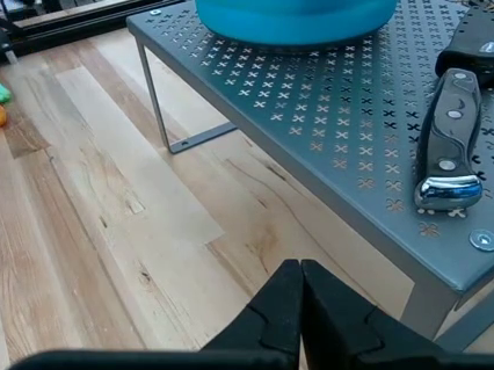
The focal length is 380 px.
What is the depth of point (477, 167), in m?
0.157
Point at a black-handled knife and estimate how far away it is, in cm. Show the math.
Position in the image: (448, 190)
Endpoints: (420, 139), (474, 139)
Apparent size = 474 - 420 = 54 px
Actual size ~ 2.1 cm
Distance from the camera = focal length * actual size / apparent size = 380 * 2.1 / 54 = 14.8 cm
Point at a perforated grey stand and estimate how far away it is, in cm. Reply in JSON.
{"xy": [327, 106], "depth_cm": 19.9}
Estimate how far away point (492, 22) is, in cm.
23.7
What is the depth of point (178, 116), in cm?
45.2
